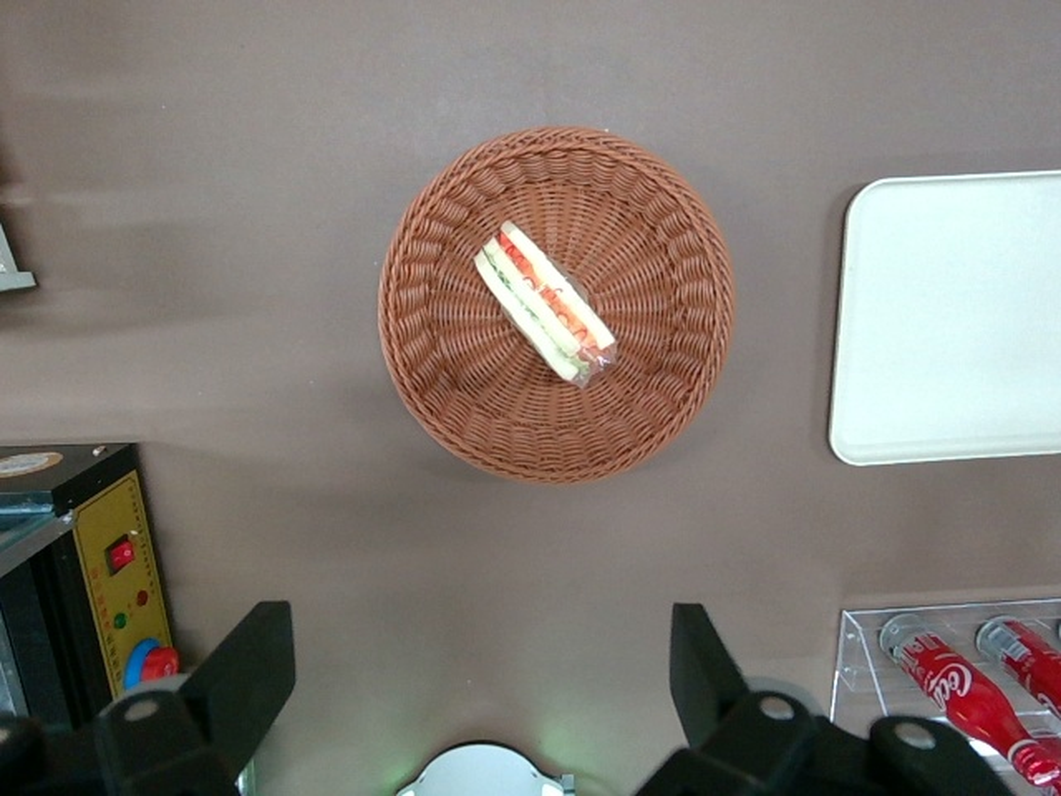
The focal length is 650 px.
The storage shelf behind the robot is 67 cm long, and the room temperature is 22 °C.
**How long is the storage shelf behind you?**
The storage shelf behind me is 67 cm long.

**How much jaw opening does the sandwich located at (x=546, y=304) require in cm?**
5.1 cm

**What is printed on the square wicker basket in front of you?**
The wicker basket is round, not square, and has no visible print on it.

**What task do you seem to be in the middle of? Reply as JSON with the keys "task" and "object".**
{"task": "picking up or placing wrapped food at a woven container", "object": "wrapped sandwich"}

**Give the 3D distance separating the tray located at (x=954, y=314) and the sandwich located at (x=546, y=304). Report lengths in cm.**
39.8 cm

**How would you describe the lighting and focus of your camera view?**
Soft, even indoor light; slightly soft focus.

